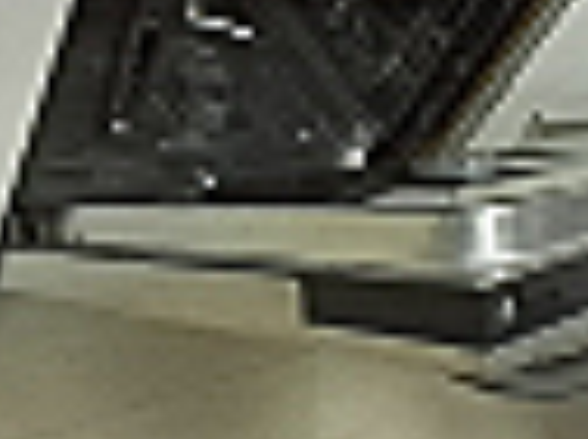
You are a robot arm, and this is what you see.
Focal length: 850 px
Checking: how far is the spot at 219,396 from my camera right now?
a) 78 inches b) 47 inches
=> b
how far away is the spot at 154,88 from the camera in this shot
a) 72 inches b) 118 inches c) 27 inches d) 44 inches
=> d
Please tell me the depth of the spot at 51,359 as seen from the camera.
a) 72 inches b) 45 inches
=> b
Say the depth of the spot at 51,350.
a) 23 inches b) 45 inches
=> b
How far is it from the spot at 51,350 over to the spot at 583,4?
a) 9 inches b) 32 inches c) 61 inches d) 16 inches
=> b
